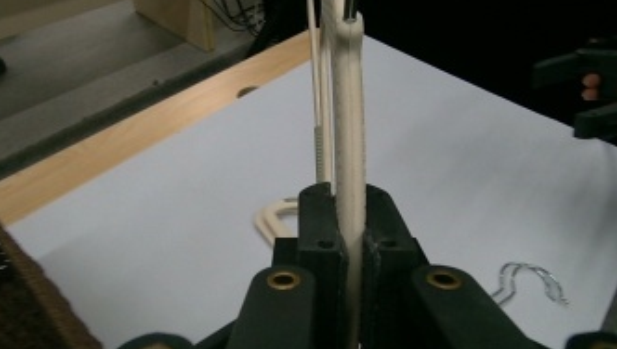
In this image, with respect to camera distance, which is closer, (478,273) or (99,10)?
(478,273)

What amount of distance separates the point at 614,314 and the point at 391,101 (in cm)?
91.9

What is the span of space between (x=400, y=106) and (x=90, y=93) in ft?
4.524

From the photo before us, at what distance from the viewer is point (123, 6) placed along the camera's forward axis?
2.055m

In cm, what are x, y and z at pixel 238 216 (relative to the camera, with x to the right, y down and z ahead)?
(-7.5, 4.5, 43.4)

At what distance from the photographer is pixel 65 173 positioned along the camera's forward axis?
484 mm

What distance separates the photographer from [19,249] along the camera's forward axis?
0.271 metres

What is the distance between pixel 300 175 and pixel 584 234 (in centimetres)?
32.2

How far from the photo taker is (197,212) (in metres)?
0.434

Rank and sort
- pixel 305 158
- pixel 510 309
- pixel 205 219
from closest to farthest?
pixel 510 309 → pixel 205 219 → pixel 305 158

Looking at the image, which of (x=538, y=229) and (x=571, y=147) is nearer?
(x=538, y=229)

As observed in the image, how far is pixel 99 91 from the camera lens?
5.111 ft

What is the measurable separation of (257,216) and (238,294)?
3.58 inches

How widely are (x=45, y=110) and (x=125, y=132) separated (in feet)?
3.877

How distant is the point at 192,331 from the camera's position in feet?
1.121

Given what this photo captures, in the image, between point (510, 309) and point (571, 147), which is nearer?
point (510, 309)

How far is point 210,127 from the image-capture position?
533 mm

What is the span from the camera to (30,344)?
319mm

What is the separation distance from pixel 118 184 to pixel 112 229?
2.52 inches

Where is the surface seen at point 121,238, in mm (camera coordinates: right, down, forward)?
(-191, 65, 403)

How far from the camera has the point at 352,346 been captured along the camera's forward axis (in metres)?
0.085

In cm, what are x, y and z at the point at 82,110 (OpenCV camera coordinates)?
(-83.5, -23.6, 147.7)

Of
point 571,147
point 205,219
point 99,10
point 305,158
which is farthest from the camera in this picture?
point 99,10
